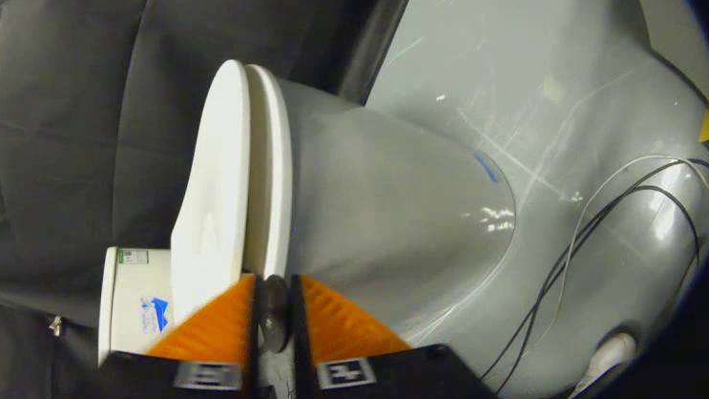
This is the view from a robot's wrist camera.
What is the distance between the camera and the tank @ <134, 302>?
Maybe 426 millimetres.
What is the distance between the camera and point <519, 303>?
Maybe 408 millimetres.
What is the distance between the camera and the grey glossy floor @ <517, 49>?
Maybe 474 millimetres.
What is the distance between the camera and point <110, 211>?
Maybe 672 millimetres.
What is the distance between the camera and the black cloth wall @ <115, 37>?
Maybe 423 millimetres.
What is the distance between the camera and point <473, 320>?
Maybe 460 millimetres.
